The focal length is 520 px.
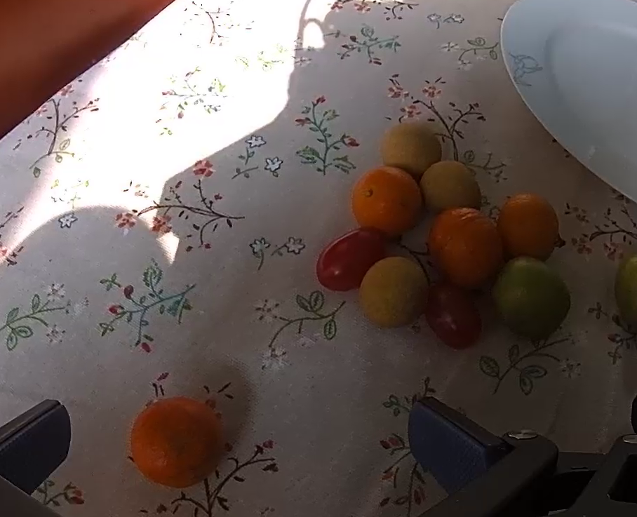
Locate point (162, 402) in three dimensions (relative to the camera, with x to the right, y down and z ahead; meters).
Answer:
(-0.052, 0.048, 0.165)

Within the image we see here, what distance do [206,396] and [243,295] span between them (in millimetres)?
45

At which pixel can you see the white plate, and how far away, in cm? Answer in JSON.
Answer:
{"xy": [591, 143], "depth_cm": 24.2}

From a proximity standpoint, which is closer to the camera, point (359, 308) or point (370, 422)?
point (370, 422)

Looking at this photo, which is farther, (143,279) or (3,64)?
(3,64)

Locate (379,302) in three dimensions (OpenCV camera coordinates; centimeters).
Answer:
(2.2, 1.6, 18.7)

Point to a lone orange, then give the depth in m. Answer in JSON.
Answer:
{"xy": [175, 440], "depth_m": 0.154}

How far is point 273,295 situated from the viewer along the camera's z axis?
0.21m

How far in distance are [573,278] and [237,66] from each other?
0.697 feet

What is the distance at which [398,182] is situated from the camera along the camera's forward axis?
0.21m

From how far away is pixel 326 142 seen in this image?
25.4 centimetres

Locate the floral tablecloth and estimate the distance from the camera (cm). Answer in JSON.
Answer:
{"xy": [99, 228], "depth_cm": 22.9}

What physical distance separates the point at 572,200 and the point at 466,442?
173mm

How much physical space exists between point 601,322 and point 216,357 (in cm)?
16.4

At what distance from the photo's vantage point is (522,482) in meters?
0.08

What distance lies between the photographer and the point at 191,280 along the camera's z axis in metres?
0.21

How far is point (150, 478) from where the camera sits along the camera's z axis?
15.6 centimetres

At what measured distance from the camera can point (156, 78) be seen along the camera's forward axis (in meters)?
0.28

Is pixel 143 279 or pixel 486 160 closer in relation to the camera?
pixel 143 279

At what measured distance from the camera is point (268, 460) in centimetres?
17.6
